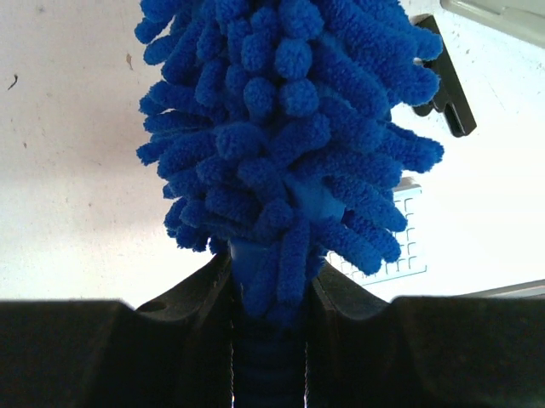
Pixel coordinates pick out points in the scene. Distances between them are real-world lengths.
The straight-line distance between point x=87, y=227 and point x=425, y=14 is 12.4 in.
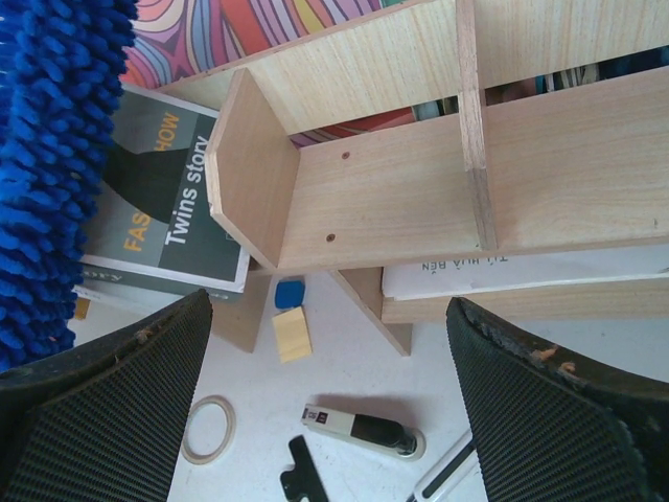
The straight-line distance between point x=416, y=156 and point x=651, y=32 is 6.9 in.
